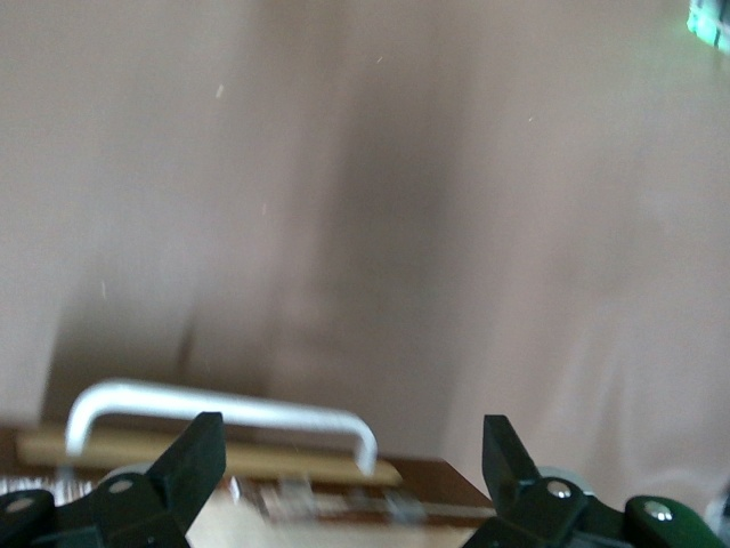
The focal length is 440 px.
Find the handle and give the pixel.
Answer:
[217,405]

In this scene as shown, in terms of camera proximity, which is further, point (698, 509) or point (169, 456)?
point (698, 509)

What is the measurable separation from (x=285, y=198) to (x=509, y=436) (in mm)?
312

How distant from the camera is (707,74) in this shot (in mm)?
522

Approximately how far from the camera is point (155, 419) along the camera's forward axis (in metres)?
0.377

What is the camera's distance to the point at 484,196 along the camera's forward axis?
45.3 cm

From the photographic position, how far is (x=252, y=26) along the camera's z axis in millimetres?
376

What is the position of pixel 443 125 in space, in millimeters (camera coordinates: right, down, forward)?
(73, -151, 434)

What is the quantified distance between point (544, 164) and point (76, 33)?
43.9 cm

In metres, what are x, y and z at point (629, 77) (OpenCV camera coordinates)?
(0.292, -0.226, 0.491)

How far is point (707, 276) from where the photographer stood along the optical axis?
54.7cm

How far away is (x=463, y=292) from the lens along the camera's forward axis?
0.454m

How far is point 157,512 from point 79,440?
0.255 metres

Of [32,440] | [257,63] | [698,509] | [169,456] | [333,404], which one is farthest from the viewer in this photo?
[698,509]

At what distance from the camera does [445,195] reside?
0.440 meters

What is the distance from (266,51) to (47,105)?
0.177 metres

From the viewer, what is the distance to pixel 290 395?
16.13 inches

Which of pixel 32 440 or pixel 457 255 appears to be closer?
pixel 32 440
